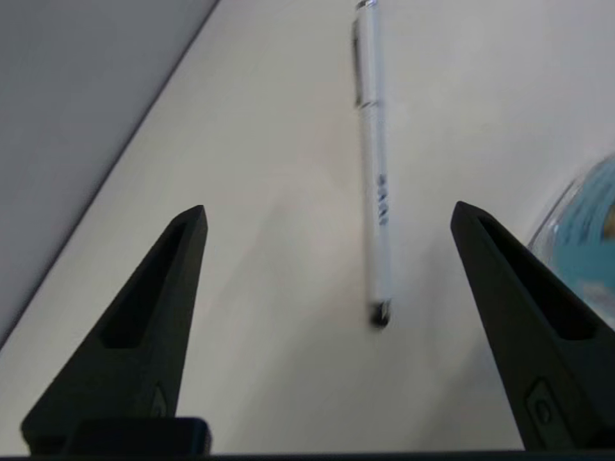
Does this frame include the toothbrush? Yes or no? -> no
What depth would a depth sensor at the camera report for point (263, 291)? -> 7.5 in
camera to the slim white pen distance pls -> 7.4 in
